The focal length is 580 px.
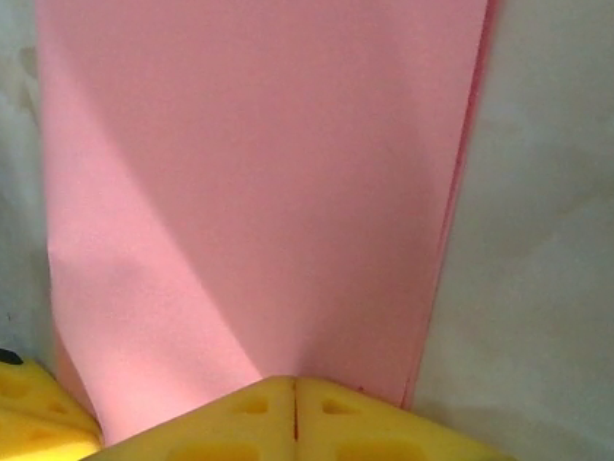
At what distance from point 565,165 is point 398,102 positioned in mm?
22

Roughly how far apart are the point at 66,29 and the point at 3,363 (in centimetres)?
9.2

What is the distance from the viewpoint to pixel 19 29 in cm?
13.6

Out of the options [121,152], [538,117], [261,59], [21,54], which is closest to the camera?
[538,117]

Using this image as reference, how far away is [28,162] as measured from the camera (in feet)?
0.48

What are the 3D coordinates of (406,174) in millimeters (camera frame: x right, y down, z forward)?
(13, -7, 75)

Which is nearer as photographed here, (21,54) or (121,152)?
(121,152)

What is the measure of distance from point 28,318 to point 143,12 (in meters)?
0.10

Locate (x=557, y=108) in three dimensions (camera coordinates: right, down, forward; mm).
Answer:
(27, -13, 61)

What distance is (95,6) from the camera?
0.11 metres

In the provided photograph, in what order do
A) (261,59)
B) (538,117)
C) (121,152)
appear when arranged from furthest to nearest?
(121,152)
(261,59)
(538,117)

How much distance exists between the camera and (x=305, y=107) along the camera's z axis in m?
0.08

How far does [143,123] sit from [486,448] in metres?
0.08

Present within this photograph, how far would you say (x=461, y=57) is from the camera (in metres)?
0.07

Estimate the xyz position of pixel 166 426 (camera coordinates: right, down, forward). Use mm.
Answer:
(-18, 25, 75)

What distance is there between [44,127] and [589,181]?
122 mm

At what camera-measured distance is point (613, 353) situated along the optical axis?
0.207 feet

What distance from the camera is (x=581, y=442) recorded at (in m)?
0.07

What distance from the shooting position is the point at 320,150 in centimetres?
8.3

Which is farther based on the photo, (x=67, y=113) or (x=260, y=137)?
(x=67, y=113)

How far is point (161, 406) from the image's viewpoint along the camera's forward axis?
124 millimetres

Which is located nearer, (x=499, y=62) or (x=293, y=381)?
(x=499, y=62)

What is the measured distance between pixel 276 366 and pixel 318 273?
0.02 metres
